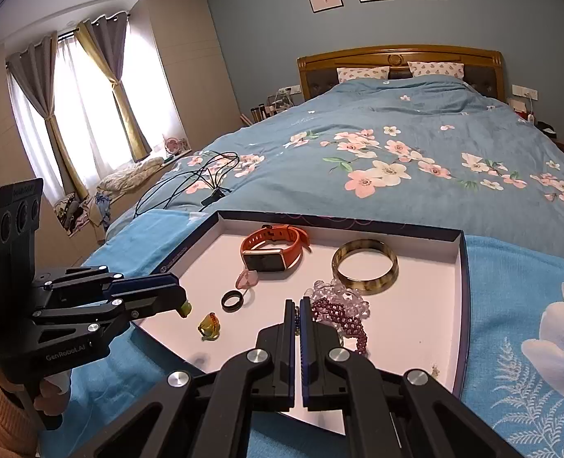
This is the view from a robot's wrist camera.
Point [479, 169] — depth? About 509 mm.
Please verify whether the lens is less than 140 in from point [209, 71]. yes
